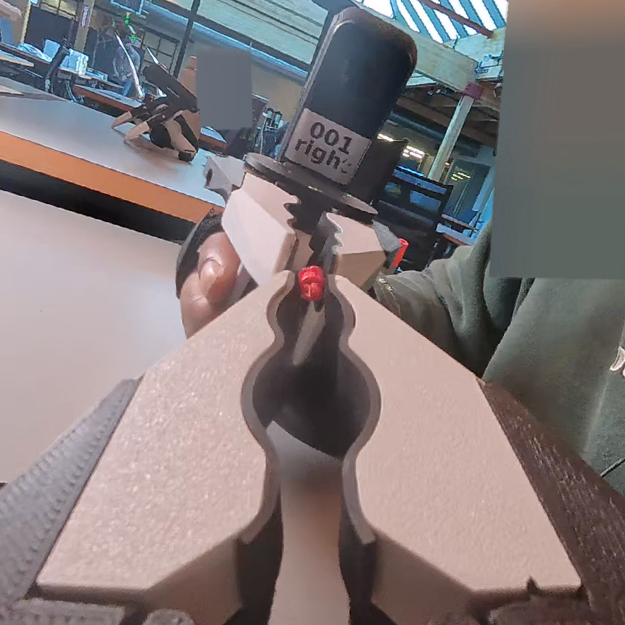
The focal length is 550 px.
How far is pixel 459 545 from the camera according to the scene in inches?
2.68

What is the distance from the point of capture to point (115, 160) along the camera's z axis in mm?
775

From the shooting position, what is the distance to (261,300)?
0.120 m

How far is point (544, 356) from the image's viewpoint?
314 mm

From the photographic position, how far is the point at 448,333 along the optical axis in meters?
0.454

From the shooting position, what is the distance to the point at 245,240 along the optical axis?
194mm

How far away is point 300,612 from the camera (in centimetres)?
22.0
